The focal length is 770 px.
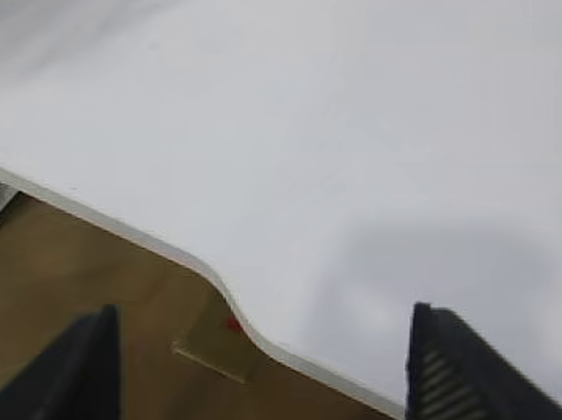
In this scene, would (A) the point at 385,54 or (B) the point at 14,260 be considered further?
(B) the point at 14,260

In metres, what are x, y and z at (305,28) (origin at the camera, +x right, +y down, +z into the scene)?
(0.016, -0.117, 0.494)

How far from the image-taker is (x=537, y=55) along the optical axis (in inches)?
18.97

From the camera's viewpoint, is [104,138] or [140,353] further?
[140,353]

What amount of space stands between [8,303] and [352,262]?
108.7cm

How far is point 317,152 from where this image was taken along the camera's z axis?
43.6 cm

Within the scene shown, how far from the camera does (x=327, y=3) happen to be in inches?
19.93

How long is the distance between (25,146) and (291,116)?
0.15 meters

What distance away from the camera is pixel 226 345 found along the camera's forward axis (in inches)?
50.51

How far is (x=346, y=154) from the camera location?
0.44m

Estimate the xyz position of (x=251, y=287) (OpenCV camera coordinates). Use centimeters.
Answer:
(-1.5, 3.9, 38.7)

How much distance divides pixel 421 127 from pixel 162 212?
157mm

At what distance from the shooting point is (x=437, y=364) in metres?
0.10

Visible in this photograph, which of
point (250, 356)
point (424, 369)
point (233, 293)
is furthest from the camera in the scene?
point (250, 356)

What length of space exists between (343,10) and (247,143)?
0.13 m

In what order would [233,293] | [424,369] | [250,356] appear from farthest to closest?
[250,356] → [233,293] → [424,369]

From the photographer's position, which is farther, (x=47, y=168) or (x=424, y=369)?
(x=47, y=168)

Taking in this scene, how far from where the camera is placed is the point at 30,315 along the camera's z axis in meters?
1.33

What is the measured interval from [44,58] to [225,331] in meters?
0.88

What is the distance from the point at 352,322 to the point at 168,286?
102.4 cm

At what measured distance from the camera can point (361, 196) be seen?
0.42 meters

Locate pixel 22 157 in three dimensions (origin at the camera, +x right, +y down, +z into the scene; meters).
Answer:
(-0.145, -0.030, 0.431)

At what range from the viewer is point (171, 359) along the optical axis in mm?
1281
